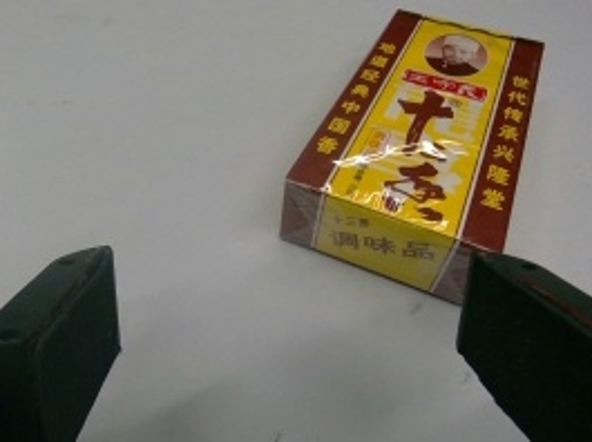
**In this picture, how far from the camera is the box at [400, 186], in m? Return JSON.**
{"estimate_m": 0.131}

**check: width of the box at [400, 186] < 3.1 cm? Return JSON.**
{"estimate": false}

